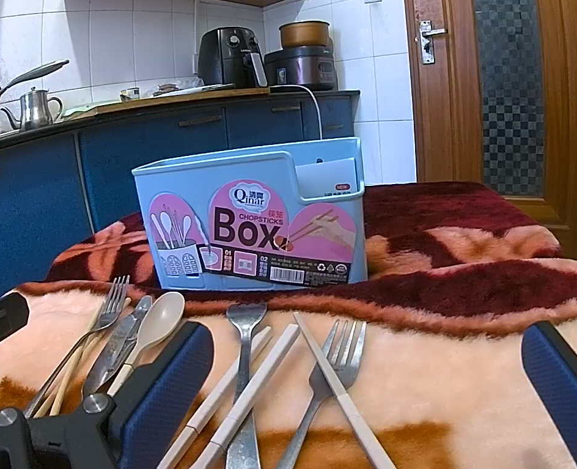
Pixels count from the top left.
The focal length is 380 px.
pixel (84, 289) vs pixel (266, 9) nearer camera	Pixel (84, 289).
sensor-to-pixel (273, 91) distance	50.7 inches.
real distance pixel (534, 172) to pixel (235, 263)	53.7 inches.
